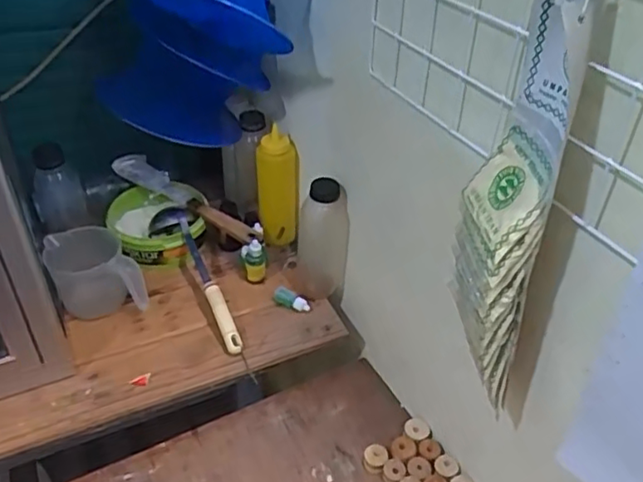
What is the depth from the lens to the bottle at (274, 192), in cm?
99.0
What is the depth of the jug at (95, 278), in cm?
88.9
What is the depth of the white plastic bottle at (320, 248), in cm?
90.3
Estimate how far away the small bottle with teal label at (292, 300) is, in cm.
92.4
